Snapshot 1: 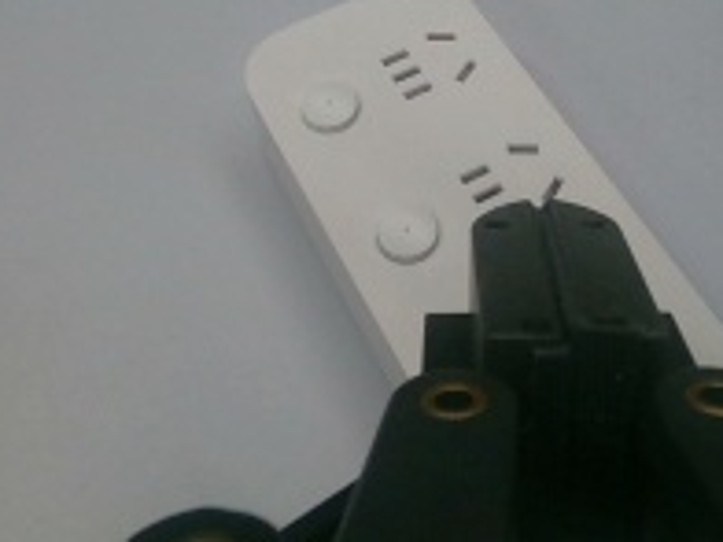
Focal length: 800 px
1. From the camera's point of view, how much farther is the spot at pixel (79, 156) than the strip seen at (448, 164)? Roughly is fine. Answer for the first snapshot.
About 48 mm.
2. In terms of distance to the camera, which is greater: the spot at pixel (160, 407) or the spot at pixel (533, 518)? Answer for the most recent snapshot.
The spot at pixel (160, 407).
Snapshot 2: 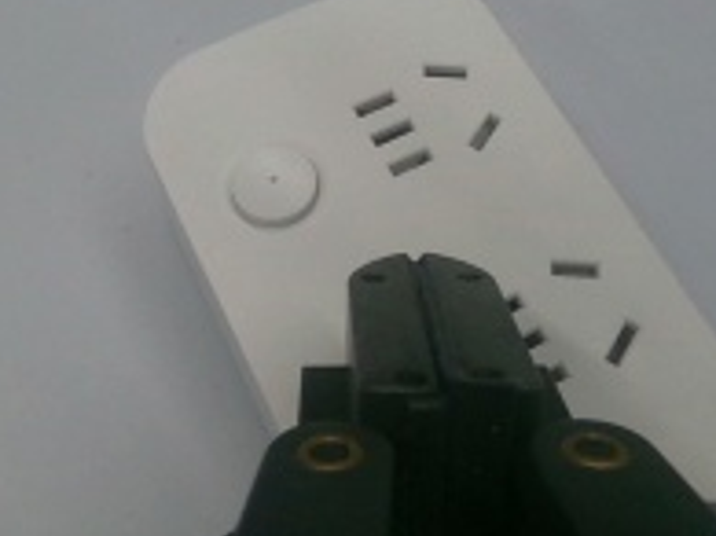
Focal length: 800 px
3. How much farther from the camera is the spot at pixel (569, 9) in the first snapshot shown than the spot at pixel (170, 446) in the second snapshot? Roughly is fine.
107 mm.
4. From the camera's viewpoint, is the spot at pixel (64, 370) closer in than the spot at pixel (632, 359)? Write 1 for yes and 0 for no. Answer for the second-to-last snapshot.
0
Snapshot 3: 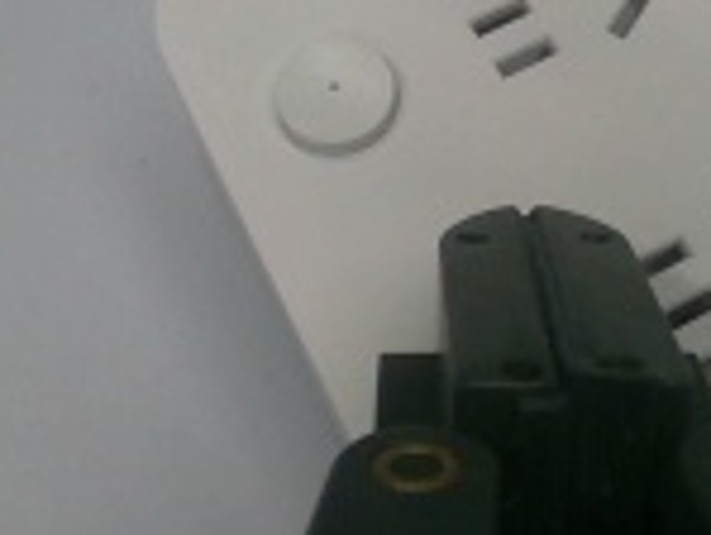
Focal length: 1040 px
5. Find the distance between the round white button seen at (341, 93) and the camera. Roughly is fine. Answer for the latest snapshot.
About 120 mm.
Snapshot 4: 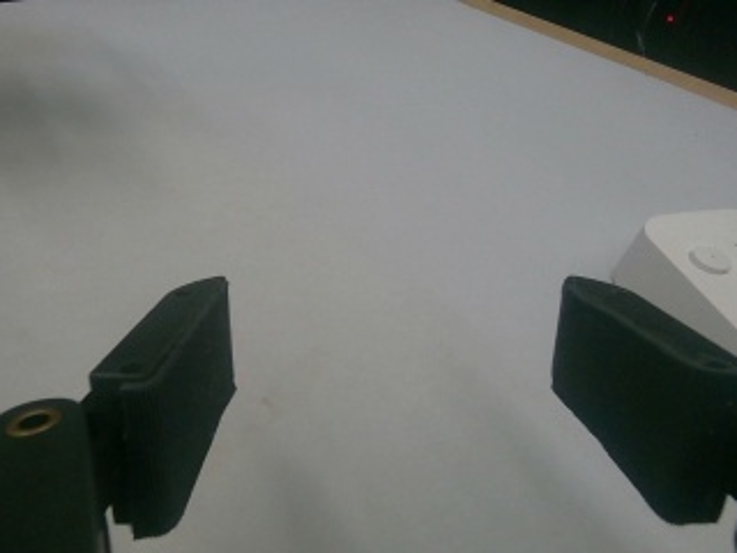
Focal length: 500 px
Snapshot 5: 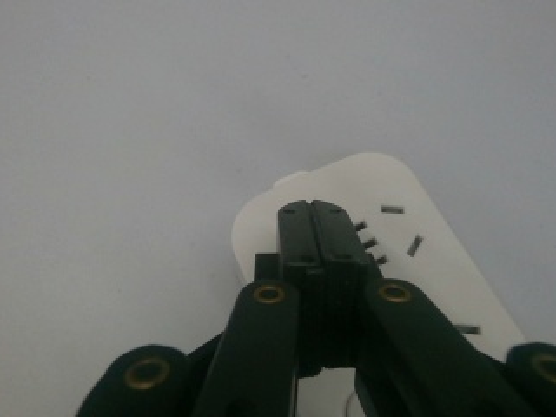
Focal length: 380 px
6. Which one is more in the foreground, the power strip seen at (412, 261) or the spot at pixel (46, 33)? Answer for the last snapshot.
The power strip seen at (412, 261).
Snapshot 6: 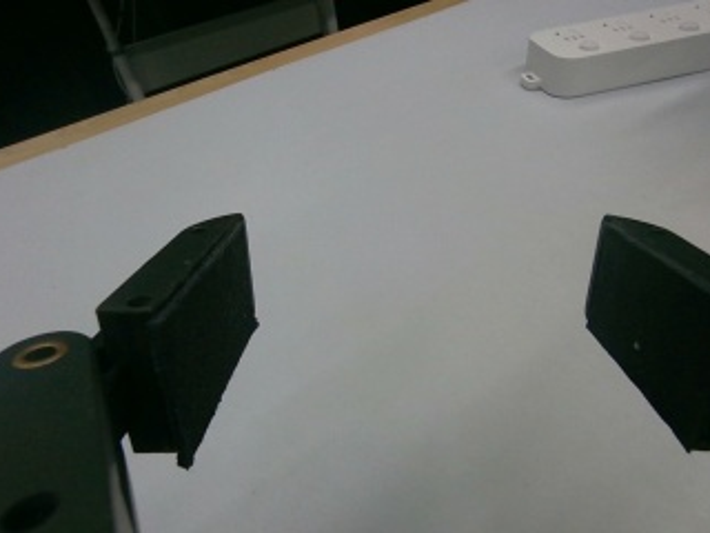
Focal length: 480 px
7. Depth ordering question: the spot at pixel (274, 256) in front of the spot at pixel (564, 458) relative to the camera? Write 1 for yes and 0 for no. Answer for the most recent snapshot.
0
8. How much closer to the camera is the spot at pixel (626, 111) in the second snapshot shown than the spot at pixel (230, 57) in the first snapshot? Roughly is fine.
78 mm.
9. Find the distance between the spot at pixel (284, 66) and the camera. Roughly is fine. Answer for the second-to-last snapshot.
About 186 mm.
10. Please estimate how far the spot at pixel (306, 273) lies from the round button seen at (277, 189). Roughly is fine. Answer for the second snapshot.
About 15 mm.
